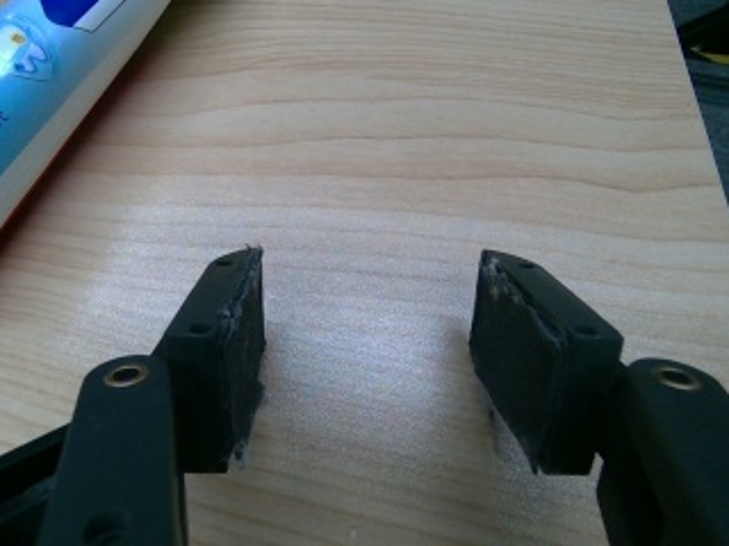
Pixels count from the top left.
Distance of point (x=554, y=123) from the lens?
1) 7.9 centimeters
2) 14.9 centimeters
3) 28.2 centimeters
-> 2)
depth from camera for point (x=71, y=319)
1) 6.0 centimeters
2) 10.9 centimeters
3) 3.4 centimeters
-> 2)
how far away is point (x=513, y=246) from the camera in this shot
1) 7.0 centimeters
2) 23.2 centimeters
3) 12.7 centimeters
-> 3)
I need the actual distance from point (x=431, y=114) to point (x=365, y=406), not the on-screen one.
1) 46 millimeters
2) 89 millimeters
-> 2)
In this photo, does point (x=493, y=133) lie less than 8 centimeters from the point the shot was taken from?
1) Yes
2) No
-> 2)
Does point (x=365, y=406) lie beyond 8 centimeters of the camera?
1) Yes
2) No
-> 1)
